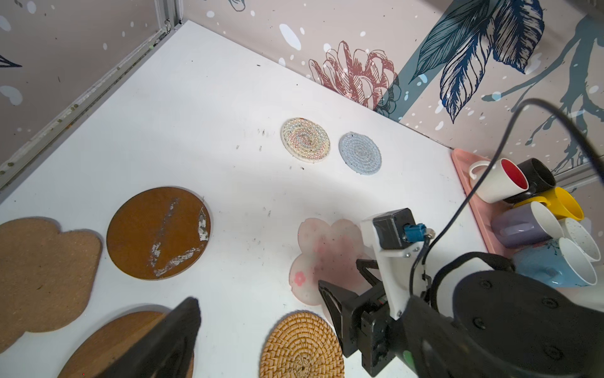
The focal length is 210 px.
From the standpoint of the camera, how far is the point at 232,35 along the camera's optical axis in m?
0.52

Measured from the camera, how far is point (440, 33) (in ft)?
1.51

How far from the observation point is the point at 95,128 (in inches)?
11.77

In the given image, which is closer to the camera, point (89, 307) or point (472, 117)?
point (89, 307)

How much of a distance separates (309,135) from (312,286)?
0.866ft

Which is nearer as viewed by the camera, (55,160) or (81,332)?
(81,332)

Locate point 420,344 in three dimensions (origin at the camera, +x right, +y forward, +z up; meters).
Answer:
(0.047, 0.082, -0.058)

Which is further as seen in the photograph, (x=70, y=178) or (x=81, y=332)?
(x=70, y=178)

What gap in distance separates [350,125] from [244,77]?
0.845 feet

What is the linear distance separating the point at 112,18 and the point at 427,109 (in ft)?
2.38

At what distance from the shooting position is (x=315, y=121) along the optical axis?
47.2cm

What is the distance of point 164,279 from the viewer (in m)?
0.25

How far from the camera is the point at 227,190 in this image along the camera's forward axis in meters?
0.33

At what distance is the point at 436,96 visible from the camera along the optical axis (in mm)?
564

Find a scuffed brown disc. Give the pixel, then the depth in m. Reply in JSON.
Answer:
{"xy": [158, 232], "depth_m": 0.260}

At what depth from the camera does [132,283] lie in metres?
0.24

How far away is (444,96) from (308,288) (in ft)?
1.88

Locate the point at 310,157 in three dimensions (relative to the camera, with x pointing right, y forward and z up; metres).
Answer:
(0.018, 0.410, 0.047)

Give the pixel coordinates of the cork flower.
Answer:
(42, 272)
